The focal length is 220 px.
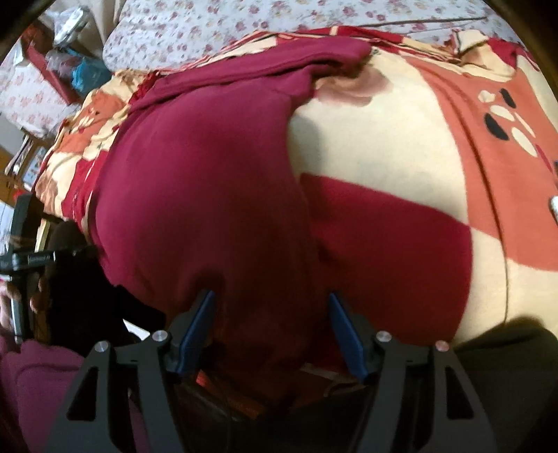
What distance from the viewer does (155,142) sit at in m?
0.195

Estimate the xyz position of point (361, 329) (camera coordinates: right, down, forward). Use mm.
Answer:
(39, 40, 80)

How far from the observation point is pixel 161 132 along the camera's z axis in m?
0.193

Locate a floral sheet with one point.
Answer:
(243, 24)

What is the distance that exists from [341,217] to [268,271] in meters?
0.054

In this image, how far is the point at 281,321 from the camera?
11.8cm

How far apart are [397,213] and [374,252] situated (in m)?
0.028

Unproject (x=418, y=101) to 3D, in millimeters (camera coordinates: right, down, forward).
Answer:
(134, -124, 127)

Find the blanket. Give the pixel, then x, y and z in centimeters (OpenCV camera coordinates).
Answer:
(418,156), at (10.3, -5.6, 11.3)

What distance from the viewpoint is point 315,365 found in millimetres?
120

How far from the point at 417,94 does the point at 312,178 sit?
0.149m

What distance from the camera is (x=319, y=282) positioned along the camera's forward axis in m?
0.118

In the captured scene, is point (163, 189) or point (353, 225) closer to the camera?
point (353, 225)

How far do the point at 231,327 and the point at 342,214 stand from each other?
97mm

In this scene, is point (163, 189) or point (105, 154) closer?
point (163, 189)

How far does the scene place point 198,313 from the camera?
0.093 meters

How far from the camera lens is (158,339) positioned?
71 millimetres

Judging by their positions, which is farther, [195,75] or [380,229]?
[195,75]

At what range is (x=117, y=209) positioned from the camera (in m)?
0.197
